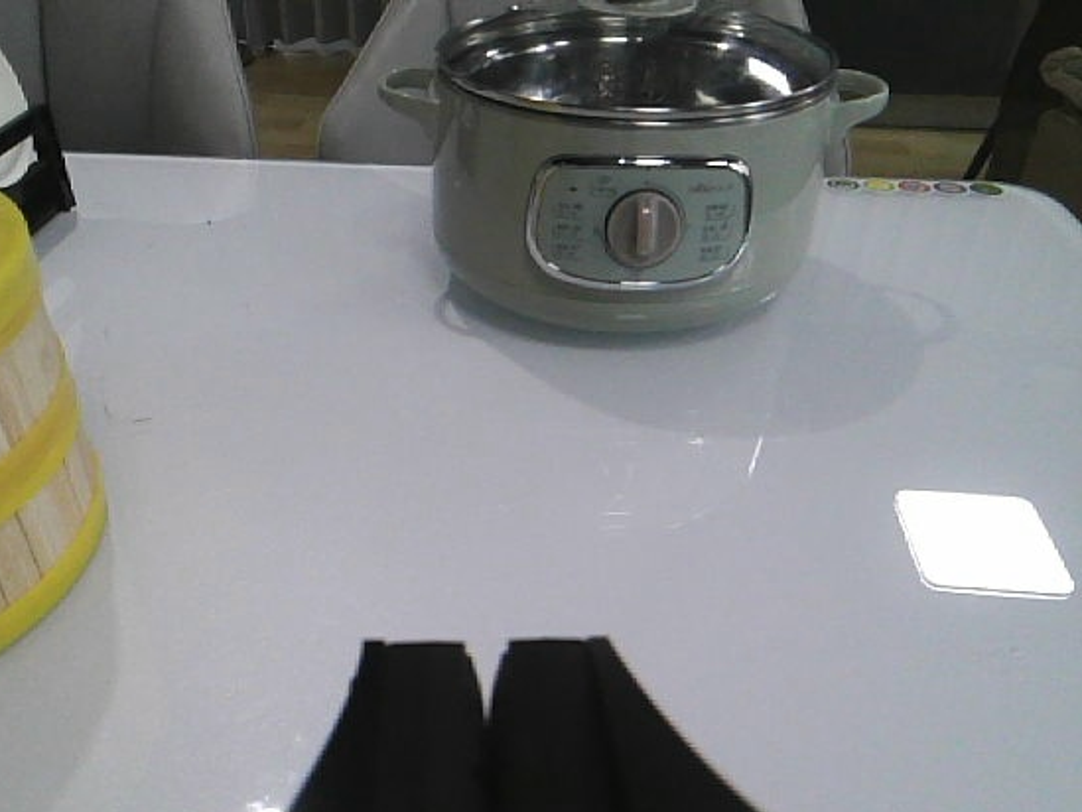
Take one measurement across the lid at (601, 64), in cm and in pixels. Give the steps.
Physical size: about 23.0 cm
Edge pixels: (438, 60), (834, 70)
Size in pixels = sqrt((834 - 438)^2 + (70 - 60)^2) = 396 px
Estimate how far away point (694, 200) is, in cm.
51.1
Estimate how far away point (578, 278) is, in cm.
53.8
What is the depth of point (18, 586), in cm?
39.1
